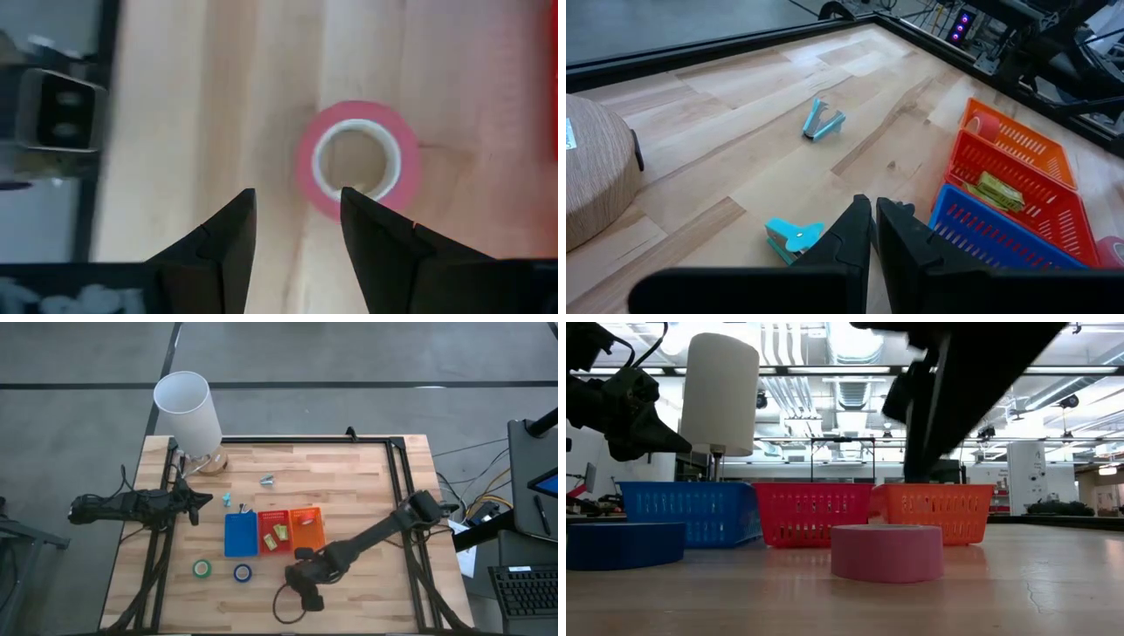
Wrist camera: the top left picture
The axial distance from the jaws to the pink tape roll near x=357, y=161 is 0.058m.
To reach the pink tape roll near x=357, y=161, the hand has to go right.
